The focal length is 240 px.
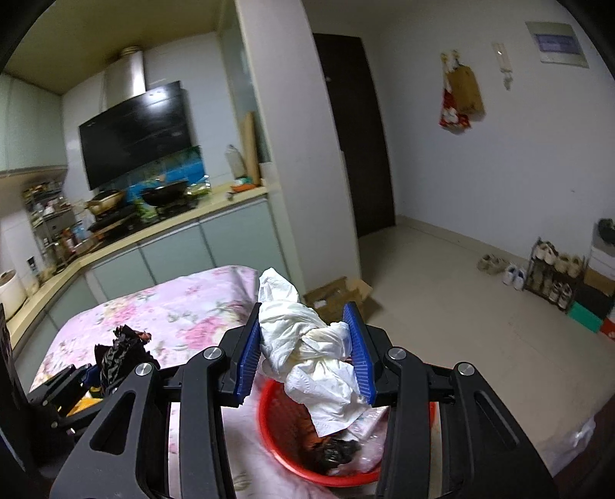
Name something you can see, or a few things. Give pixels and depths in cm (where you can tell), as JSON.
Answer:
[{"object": "red basket", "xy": [285, 441], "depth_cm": 22.7}, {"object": "cardboard box", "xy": [338, 296], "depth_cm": 111.0}, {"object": "shoe rack", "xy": [554, 273]}]

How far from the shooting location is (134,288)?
3.430ft

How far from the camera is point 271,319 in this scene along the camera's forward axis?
0.334ft

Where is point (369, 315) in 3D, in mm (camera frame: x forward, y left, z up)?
(1263, -362, -358)

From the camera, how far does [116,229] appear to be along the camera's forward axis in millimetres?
1096

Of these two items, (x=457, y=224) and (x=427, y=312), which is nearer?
(x=427, y=312)

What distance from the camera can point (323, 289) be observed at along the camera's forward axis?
46.24 inches

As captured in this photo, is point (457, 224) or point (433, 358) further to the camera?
point (457, 224)

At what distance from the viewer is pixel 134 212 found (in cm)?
128.7

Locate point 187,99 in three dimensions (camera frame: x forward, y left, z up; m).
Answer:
(1.268, 0.836, 1.087)

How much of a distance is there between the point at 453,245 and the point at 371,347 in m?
2.032

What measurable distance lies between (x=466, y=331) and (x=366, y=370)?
1.242m

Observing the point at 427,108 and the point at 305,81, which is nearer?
the point at 305,81

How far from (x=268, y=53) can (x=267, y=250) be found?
1005mm

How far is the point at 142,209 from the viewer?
1401mm

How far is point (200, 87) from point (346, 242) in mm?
1490

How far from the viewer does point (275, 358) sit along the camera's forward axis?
0.094m

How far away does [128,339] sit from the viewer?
5.01 inches
